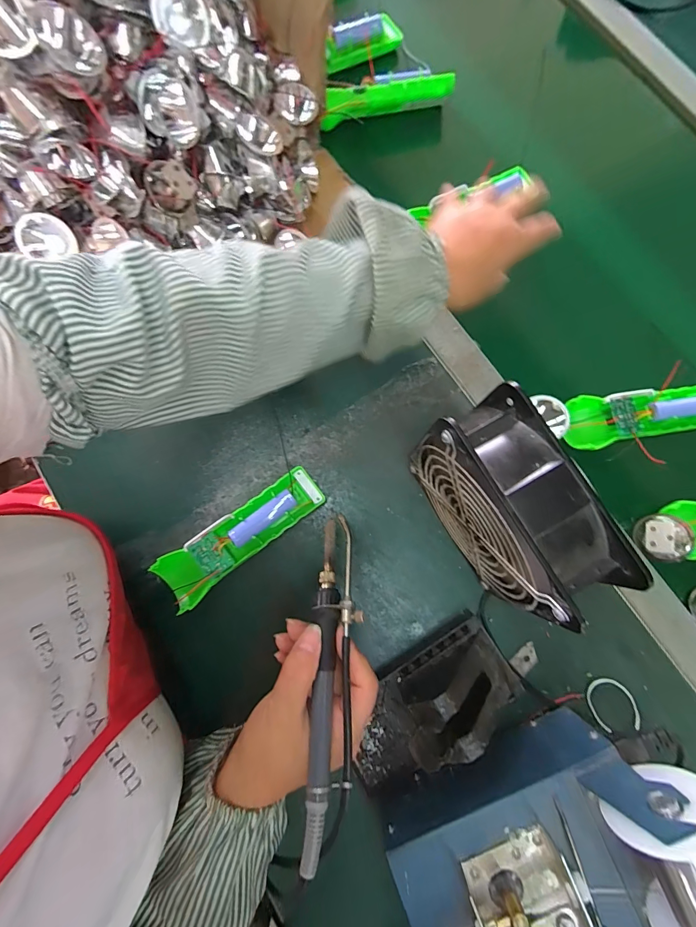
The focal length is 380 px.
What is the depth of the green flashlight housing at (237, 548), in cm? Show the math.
Edges: (168, 588), (318, 487)
True size parallel to the image plane ≈ 16.6 cm
Apparent size = √((318 − 168)² + (588 − 487)²) = 181 px
Distance from the camera = focal length × true size ÷ apparent size = 380 × 16.6 ÷ 181 = 34.9 cm
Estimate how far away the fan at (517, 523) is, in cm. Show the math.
Edges: (436, 420), (578, 633)
True size parallel to the image plane ≈ 19.8 cm
Apparent size = √((578 − 436)² + (633 − 420)²) = 256 px
Distance from the camera = focal length × true size ÷ apparent size = 380 × 19.8 ÷ 256 = 29.4 cm
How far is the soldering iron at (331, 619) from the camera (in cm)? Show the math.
Edges: (338, 515), (315, 875)
True size parallel to the image plane ≈ 23.8 cm
Apparent size = √((338 − 315)² + (875 − 515)²) = 361 px
Distance from the camera = focal length × true size ÷ apparent size = 380 × 23.8 ÷ 361 = 25.1 cm
